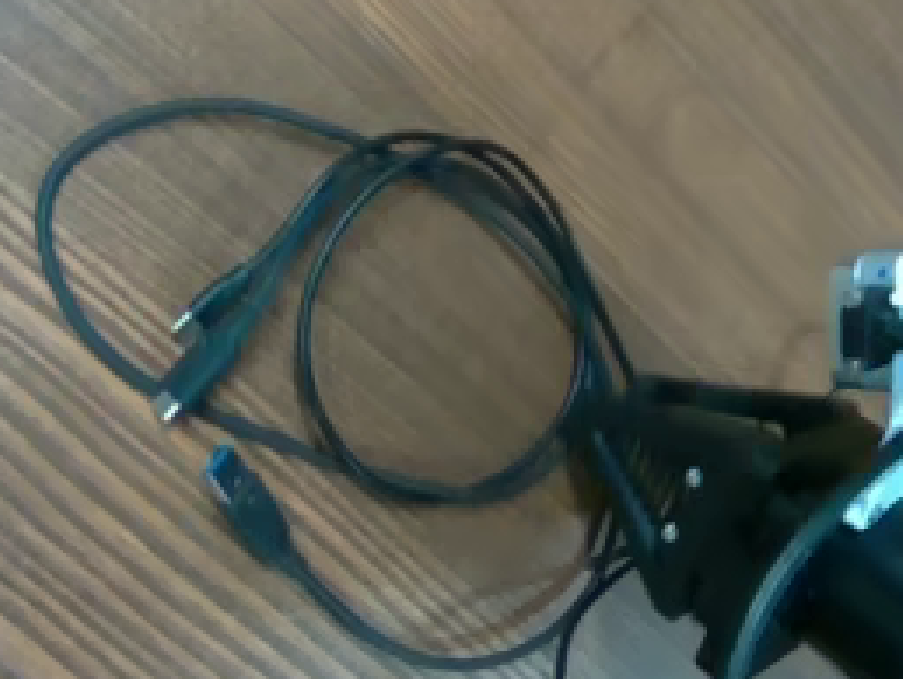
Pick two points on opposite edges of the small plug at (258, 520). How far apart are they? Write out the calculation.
Physical size ≈ 3.7 cm
Endpoints: (210, 460), (286, 555)
Size in pixels = √((286 - 210)² + (555 - 460)²) = 122 px
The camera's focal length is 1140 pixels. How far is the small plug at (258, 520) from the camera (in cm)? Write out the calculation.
Distance = focal length · physical size / size in pixels = 1140 · 3.7 / 122 = 34.6 cm
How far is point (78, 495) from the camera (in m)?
0.316
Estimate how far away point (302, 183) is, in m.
0.366
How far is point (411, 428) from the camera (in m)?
0.375
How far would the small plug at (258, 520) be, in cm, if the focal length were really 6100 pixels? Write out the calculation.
Distance = focal length · physical size / size in pixels = 6100 · 3.7 / 122 = 185.0 cm
